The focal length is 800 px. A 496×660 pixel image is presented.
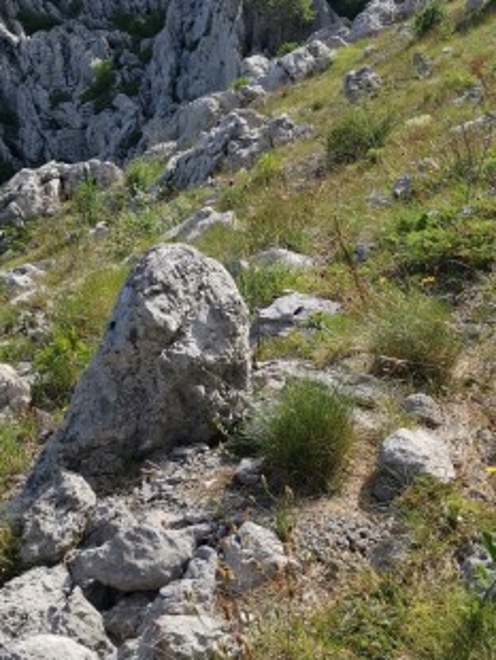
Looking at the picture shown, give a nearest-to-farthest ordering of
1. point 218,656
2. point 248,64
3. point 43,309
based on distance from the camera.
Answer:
point 218,656, point 43,309, point 248,64

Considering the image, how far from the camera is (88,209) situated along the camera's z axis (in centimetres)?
2349

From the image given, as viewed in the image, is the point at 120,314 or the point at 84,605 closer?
the point at 84,605

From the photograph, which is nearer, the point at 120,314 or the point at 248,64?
the point at 120,314

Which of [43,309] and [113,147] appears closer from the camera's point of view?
[43,309]

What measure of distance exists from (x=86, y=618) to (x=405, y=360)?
267 centimetres

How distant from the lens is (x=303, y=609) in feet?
13.4

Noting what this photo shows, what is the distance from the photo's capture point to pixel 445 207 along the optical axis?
8.07 m

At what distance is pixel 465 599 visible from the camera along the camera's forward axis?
3.71 m

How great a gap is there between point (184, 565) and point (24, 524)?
0.96 meters

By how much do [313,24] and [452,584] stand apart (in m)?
55.6

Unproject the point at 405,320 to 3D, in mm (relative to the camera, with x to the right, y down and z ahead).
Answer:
(1111, -84, 5717)

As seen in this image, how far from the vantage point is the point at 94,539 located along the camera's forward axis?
4.64m

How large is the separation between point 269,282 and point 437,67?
15.2 meters

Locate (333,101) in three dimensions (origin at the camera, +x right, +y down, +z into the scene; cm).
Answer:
(268, -719, 2442)

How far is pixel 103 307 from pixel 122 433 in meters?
3.21

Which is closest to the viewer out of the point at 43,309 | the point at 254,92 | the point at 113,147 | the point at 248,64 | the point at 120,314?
the point at 120,314

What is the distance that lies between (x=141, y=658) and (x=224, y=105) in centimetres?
3471

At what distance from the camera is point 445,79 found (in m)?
16.7

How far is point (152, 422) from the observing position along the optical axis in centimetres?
539

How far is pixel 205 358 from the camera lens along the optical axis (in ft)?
17.7

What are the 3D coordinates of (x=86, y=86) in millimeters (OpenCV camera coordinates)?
(-14309, -21491, 68370)

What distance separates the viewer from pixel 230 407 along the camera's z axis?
5530 mm
